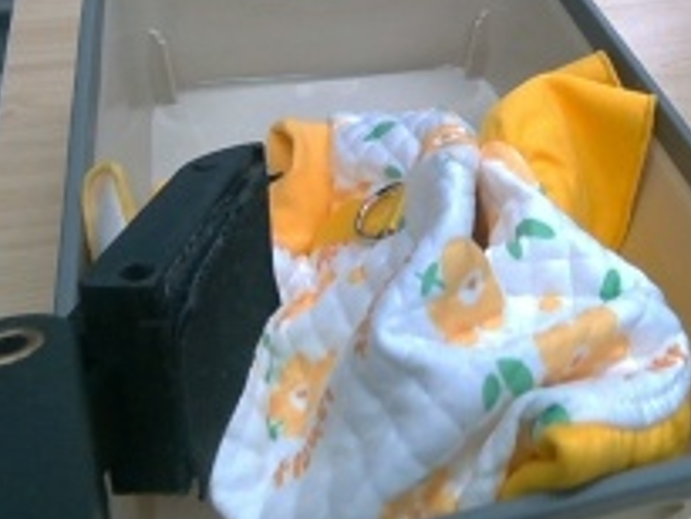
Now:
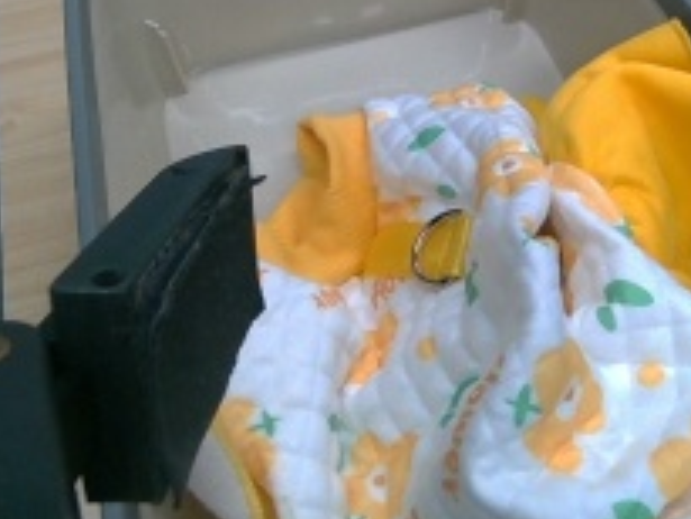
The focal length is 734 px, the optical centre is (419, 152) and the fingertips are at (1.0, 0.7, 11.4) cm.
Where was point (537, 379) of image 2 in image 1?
[444, 259]
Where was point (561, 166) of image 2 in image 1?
[491, 144]
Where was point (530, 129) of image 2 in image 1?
[470, 125]
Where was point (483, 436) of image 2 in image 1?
[393, 302]
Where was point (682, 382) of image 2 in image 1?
[575, 303]
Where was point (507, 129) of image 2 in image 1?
[449, 119]
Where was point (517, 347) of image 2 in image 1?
[430, 235]
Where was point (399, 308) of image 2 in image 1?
[339, 266]
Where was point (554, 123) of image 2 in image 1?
[490, 118]
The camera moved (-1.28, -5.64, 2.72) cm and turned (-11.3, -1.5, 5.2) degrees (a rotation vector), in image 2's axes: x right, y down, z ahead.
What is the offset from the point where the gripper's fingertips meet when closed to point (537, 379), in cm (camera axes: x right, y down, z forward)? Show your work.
Match in image 1: (444, 259)
Lens distortion: small
With the camera's turn undone = (444, 259) rotated by (11.3, 1.5, -5.2) degrees = (466, 110)
Parallax in y = 110 - 379 = -269 px
Pixels from centre = 110 - 152 = -42 px
Depth = (focal length * move down - pixels from centre * move ahead) / parallax = (734 * (-5.64) - (-42) * 2.72) / (-269) = (-4139.76 - (-114.24)) / (-269) = -4025.52 / (-269) = 15.0 cm
Right of the camera = (x - centre x) * depth / focal length = (537 - 419) * 15.0 / 734 = 2.4 cm
Down from the camera = (y - centre y) * depth / focal length = (379 - 152) * 15.0 / 734 = 4.6 cm
From the fingertips = (right, down, depth) - fingertips = (2.4, 4.6, 15.0) - (1.0, 0.7, 11.4) = (1.4, 3.9, 3.6) cm
Between the fingers? no
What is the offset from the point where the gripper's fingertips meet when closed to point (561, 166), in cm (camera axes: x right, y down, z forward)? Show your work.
Match in image 1: (491, 144)
Lens distortion: small
With the camera's turn undone = (491, 144) rotated by (11.3, 1.5, -5.2) degrees = (505, -11)
Parallax in y = -11 - 166 = -177 px
Pixels from centre = -11 - 152 = -163 px
Depth = (focal length * move down - pixels from centre * move ahead) / parallax = (734 * (-5.64) - (-163) * 2.72) / (-177) = (-4139.76 - (-443.36)) / (-177) = -3696.4 / (-177) = 20.9 cm
Right of the camera = (x - centre x) * depth / focal length = (561 - 419) * 20.9 / 734 = 4.0 cm
Down from the camera = (y - centre y) * depth / focal length = (166 - 152) * 20.9 / 734 = 0.4 cm
From the fingertips = (right, down, depth) - fingertips = (4.0, 0.4, 20.9) - (1.0, 0.7, 11.4) = (3.0, -0.3, 9.5) cm
Between the fingers? no
